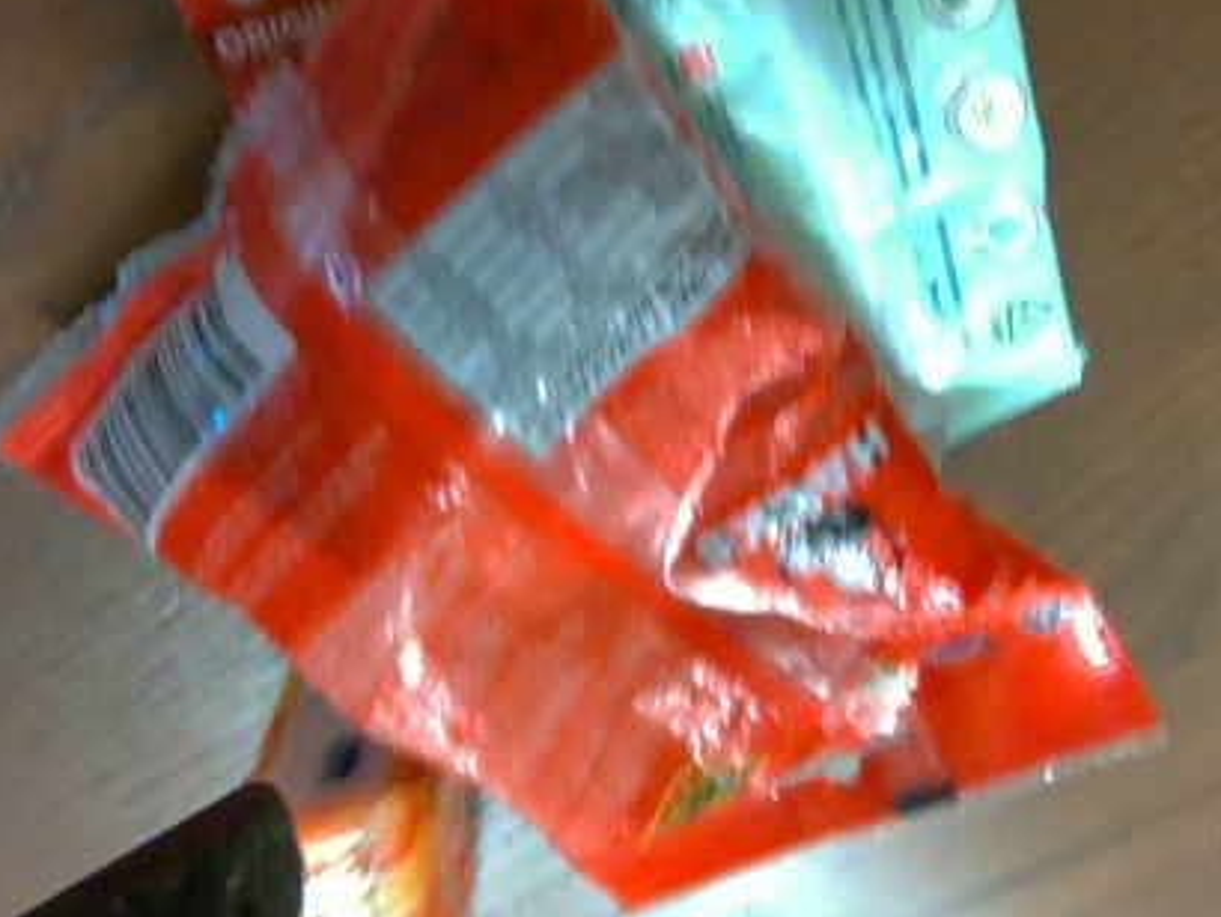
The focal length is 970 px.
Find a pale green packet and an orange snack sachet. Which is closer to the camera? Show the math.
Pale green packet: pixel (847, 69), depth ≈ 14.6 cm
Orange snack sachet: pixel (474, 412), depth ≈ 12.1 cm
Comparison: 12.1 < 14.6
Answer: orange snack sachet
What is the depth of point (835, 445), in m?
0.141
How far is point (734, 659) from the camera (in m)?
0.155
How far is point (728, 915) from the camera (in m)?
0.233
